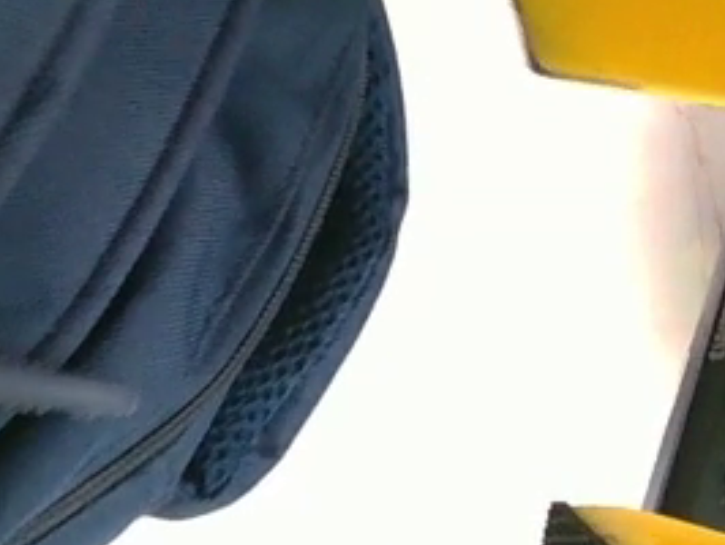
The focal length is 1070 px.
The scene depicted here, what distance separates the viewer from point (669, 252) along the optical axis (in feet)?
1.306

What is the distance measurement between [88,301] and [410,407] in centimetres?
15.3

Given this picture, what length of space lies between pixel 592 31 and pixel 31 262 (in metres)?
0.078

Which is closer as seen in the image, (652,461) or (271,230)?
(271,230)

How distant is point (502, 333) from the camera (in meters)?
0.327

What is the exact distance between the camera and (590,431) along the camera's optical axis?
13.59 inches

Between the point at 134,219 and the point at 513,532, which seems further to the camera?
the point at 513,532

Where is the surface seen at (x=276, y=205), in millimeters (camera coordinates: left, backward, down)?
(16, -195, -12)

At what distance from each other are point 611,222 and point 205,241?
22.7cm

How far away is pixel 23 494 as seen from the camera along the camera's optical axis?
150 millimetres

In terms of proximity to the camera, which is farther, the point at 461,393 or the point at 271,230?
the point at 461,393

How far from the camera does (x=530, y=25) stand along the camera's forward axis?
0.121 metres

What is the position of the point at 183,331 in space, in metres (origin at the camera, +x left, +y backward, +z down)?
(0.029, -0.174, 0.009)

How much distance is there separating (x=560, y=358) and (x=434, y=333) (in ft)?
0.177

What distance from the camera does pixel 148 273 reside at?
0.167 metres

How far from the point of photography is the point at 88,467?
0.164 metres

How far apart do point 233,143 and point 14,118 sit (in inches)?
2.76

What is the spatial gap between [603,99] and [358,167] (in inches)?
7.31

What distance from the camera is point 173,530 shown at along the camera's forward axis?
23.6cm

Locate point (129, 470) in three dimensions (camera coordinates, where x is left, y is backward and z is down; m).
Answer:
(0.038, -0.176, 0.032)

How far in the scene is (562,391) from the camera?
34.0 cm
